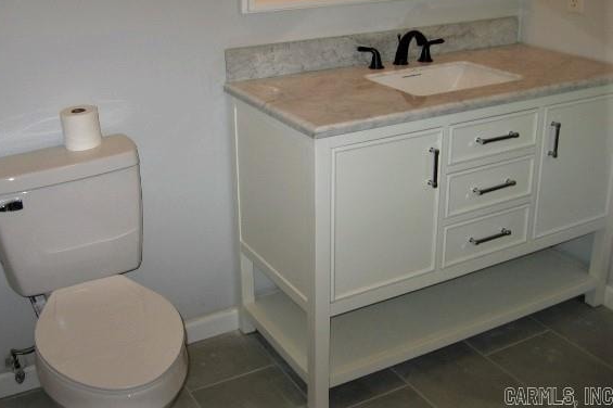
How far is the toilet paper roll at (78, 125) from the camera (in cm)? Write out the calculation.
Edge pixels: (80, 105), (80, 151)
Real size ≈ 12.3 cm
Apparent size = 151 − 105 = 46 px
Focal length ≈ 690 px
Depth = focal length × real size ÷ apparent size = 690 × 12.3 ÷ 46 = 184.5 cm
